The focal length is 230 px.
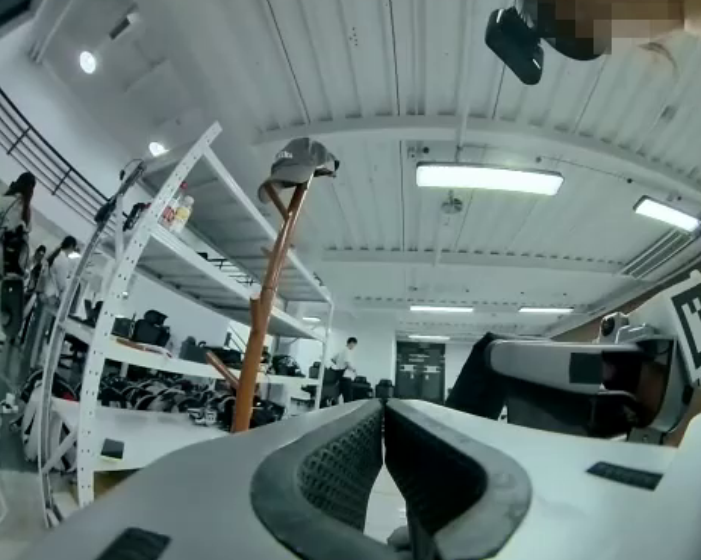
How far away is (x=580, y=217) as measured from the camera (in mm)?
1841

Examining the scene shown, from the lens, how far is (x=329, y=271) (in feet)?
13.039

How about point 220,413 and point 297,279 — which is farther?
point 297,279

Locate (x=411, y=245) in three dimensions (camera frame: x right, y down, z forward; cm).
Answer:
(83.1, -48.0, 307.6)

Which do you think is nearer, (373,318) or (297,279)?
(297,279)

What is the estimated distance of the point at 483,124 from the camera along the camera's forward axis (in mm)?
1333

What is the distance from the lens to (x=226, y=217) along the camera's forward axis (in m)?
1.292

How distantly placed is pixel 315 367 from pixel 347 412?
512.8 centimetres

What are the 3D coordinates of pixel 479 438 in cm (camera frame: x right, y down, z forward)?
(3.9, 4.9, 5.5)

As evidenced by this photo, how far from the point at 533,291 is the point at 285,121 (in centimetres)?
461.7

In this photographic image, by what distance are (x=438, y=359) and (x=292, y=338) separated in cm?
370.2

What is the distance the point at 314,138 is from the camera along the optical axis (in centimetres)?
163.0

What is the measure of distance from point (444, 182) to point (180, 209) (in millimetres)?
1660

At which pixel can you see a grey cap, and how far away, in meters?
[300, 162], 0.540 meters

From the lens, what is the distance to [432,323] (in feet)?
15.463

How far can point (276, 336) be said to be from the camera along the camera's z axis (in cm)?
245.7

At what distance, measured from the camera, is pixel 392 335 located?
4874 millimetres

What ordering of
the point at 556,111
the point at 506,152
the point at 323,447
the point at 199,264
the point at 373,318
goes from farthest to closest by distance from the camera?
the point at 373,318 → the point at 506,152 → the point at 556,111 → the point at 199,264 → the point at 323,447
